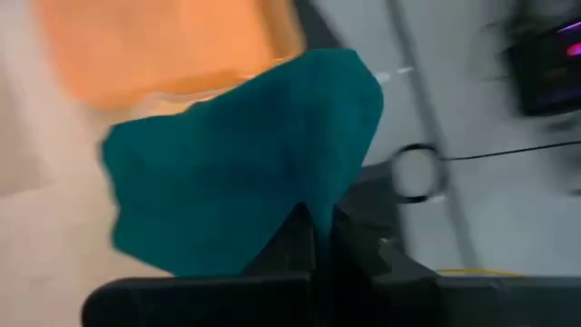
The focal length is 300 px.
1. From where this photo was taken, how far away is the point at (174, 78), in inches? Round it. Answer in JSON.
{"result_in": 14}
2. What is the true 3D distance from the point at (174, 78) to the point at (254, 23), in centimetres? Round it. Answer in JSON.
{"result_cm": 14}
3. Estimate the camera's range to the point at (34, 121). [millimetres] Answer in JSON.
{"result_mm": 307}
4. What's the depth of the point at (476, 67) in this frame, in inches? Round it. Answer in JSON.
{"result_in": 68}
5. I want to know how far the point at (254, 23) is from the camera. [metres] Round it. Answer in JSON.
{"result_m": 0.41}
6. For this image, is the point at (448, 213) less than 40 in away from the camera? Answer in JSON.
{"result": false}
